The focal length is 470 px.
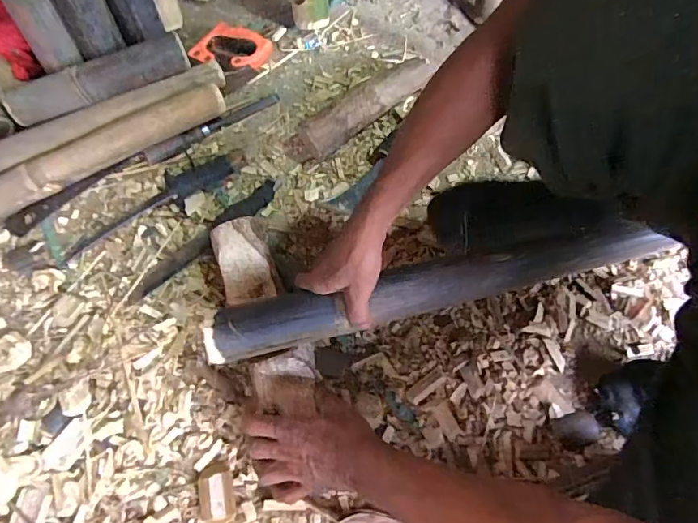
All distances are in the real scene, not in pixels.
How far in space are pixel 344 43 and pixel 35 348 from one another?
69.2cm

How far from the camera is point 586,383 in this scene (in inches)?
24.62

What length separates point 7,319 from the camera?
0.648 metres

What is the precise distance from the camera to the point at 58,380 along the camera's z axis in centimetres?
61.9

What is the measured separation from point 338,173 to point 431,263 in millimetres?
246

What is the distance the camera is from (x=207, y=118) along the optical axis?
2.395ft

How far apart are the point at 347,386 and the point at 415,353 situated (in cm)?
10.2

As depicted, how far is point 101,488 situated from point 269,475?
0.206 m

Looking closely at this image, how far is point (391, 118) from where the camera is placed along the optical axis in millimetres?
779

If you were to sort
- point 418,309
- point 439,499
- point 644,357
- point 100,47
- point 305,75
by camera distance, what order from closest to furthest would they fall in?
1. point 439,499
2. point 418,309
3. point 644,357
4. point 100,47
5. point 305,75

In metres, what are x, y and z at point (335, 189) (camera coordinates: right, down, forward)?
(-0.020, -0.115, 0.728)

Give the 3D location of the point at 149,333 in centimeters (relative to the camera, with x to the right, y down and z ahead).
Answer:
(-26.6, 9.4, 64.0)

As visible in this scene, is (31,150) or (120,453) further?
(31,150)

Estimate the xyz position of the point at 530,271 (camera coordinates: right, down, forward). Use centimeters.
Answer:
(23.2, 1.1, 59.6)

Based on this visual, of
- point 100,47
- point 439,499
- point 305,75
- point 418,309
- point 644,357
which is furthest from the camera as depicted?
point 305,75

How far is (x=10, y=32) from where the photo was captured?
0.730 meters

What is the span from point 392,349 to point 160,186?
17.04 inches

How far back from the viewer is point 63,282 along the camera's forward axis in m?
0.664

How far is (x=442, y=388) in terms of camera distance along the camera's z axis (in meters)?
0.619

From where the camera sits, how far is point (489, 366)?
2.069 feet

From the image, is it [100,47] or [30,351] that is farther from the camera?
[100,47]

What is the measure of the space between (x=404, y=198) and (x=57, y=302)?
507 mm
